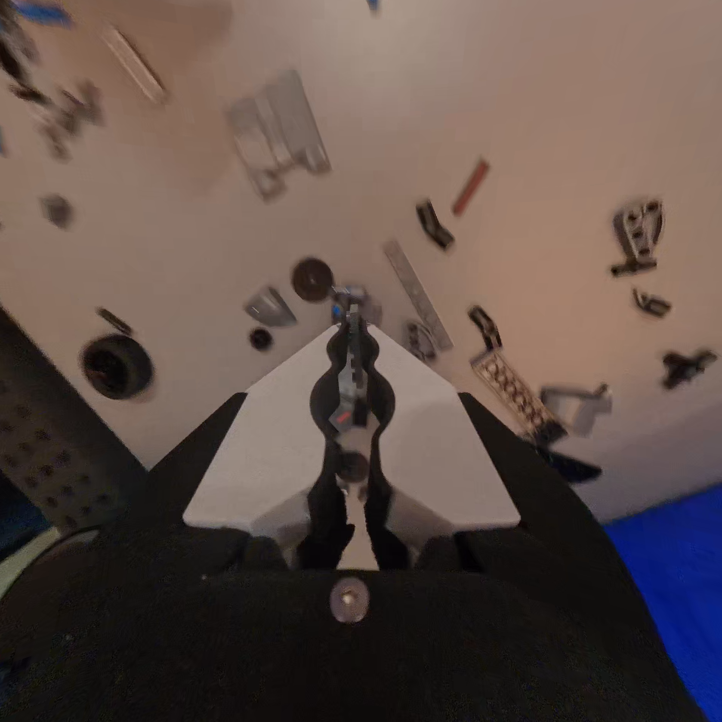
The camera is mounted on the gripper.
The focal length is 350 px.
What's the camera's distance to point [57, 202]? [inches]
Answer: 7.8 in from the camera.
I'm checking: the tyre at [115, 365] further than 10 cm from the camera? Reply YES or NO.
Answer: YES
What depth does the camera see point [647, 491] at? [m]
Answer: About 0.202 m from the camera.
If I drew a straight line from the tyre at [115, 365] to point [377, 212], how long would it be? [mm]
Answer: roughly 190 mm
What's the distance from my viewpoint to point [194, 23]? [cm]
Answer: The camera is 16.0 cm from point [194, 23].
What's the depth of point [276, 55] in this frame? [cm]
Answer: Roughly 16.0 cm from the viewpoint.
